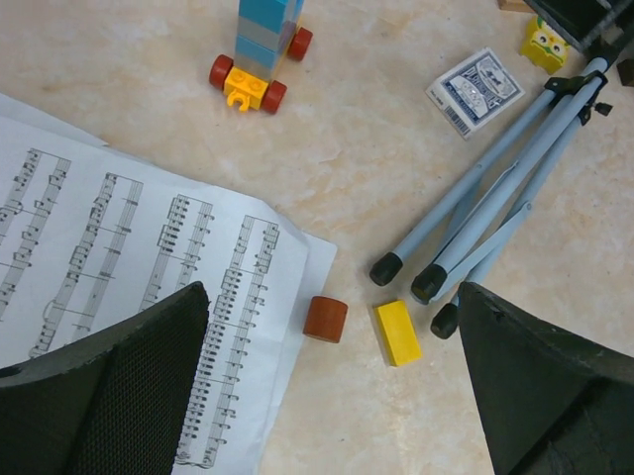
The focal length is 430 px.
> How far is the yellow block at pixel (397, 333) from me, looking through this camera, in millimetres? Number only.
345
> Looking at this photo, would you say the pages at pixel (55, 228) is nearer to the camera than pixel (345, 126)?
yes
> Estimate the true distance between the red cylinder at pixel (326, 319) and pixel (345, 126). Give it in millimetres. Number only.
183
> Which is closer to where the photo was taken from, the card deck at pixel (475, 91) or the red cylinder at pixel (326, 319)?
red cylinder
